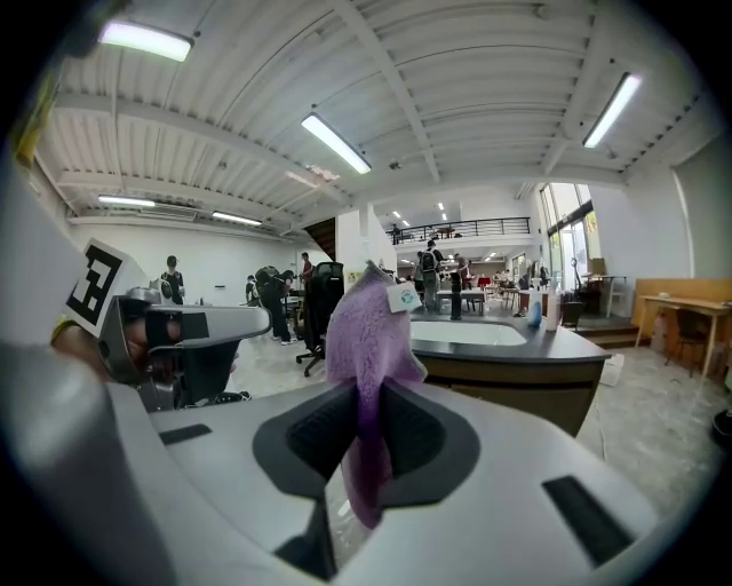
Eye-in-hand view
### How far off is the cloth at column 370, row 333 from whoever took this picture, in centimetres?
10.5 centimetres

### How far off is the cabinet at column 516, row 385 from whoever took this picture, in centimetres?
29.8 centimetres

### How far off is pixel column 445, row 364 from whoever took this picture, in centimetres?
37.6 centimetres

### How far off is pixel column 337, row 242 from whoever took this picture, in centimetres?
405.3 centimetres

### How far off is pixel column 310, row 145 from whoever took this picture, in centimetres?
195.3 centimetres

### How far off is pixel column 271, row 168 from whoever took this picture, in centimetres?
230.9 centimetres

